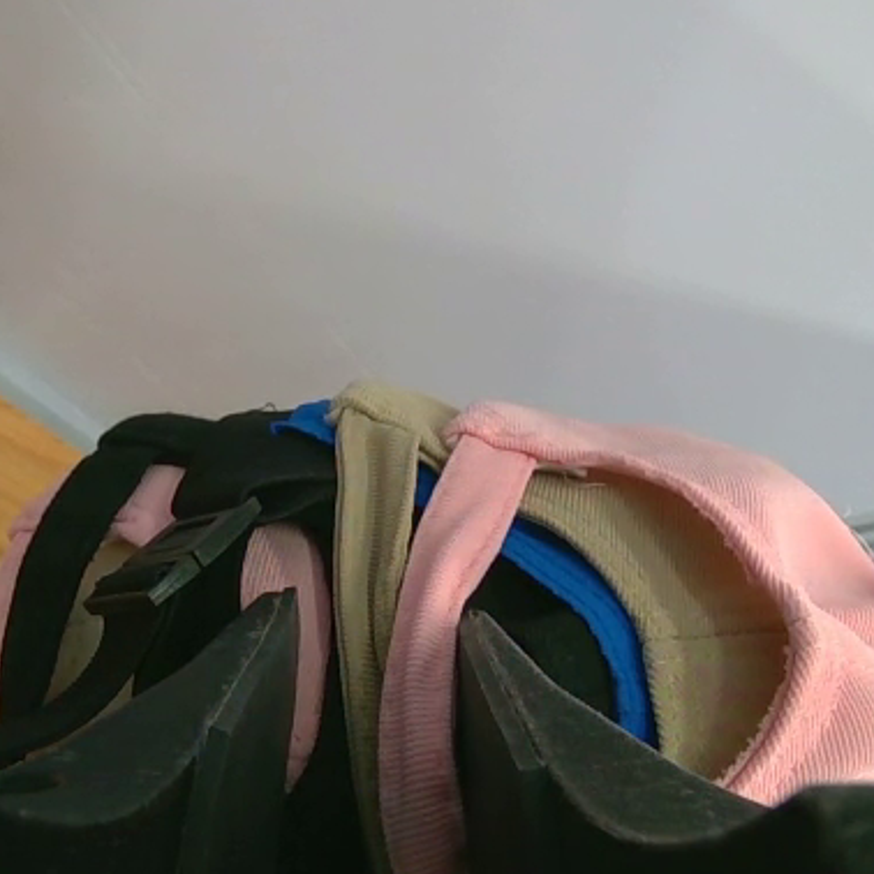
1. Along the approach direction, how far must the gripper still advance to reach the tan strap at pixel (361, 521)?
15 mm
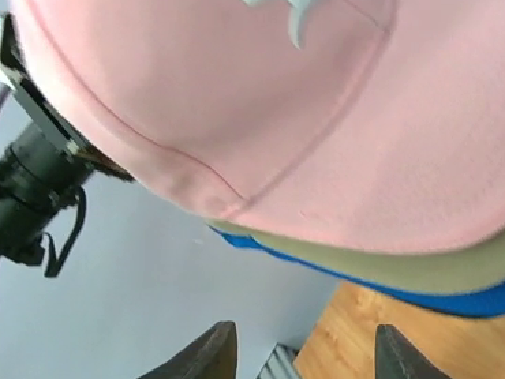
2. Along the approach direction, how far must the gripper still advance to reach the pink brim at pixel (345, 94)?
100 mm
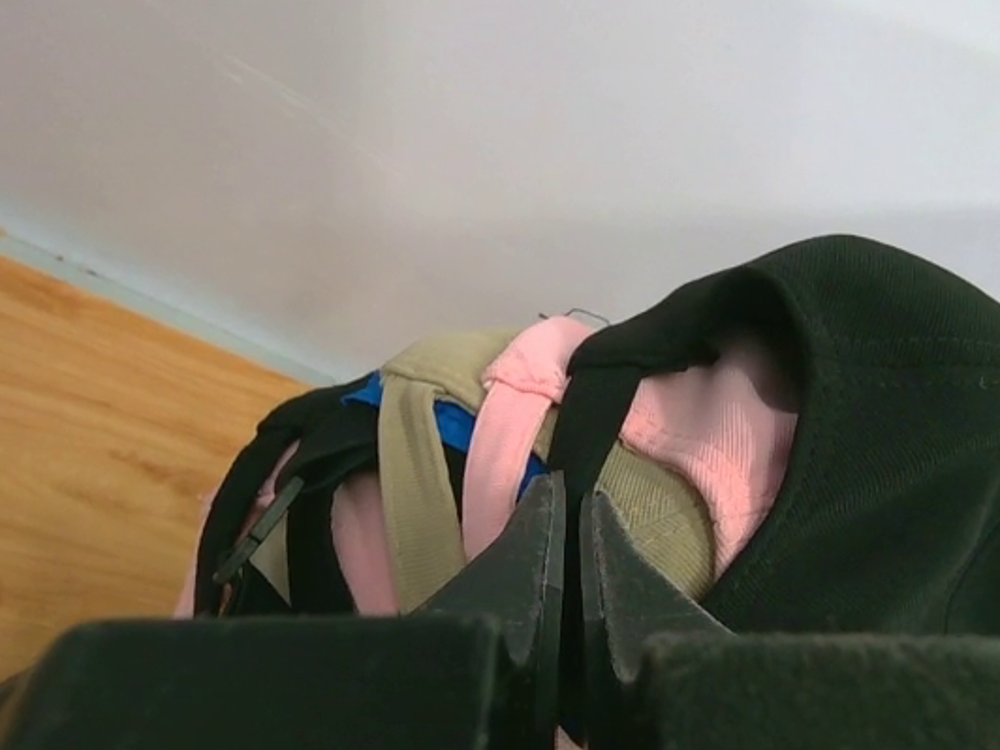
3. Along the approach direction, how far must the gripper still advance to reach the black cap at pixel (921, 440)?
17 mm
